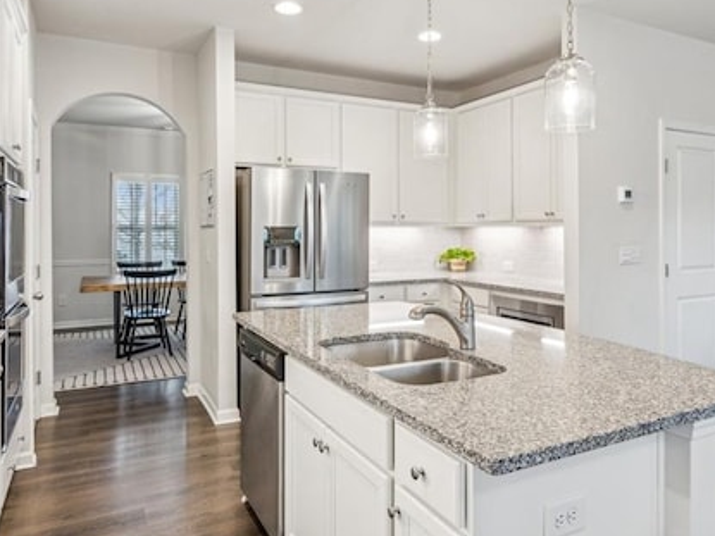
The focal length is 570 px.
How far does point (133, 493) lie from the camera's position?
9.76 ft

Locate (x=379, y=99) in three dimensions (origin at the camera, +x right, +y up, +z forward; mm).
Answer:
(213, 1574, 5196)

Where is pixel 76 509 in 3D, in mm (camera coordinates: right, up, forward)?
(-1331, -1138, 2828)

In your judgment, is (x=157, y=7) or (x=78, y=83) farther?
(x=78, y=83)

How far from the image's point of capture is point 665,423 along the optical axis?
133 centimetres

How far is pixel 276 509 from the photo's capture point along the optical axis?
2.36 metres

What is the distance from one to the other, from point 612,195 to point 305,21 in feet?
7.59

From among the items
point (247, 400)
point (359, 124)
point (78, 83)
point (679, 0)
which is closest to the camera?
point (247, 400)

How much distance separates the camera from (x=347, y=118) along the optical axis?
471 centimetres

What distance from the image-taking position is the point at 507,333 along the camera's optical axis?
7.62 feet

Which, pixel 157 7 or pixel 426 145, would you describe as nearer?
pixel 426 145

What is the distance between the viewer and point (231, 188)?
12.8ft

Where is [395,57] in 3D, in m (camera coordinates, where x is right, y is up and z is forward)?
(0.31, 1.70, 4.50)

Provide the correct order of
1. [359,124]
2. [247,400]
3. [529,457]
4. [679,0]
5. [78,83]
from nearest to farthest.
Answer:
[529,457], [247,400], [679,0], [78,83], [359,124]

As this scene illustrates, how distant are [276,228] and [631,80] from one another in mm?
2605

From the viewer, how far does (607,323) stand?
11.9 ft

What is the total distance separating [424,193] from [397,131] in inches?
24.2

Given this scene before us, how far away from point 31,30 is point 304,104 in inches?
75.2

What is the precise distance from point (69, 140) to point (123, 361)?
3.40 metres

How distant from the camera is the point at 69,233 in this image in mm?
7554

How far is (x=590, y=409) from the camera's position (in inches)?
54.6

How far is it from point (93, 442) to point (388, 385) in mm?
2757

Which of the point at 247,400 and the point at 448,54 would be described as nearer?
the point at 247,400
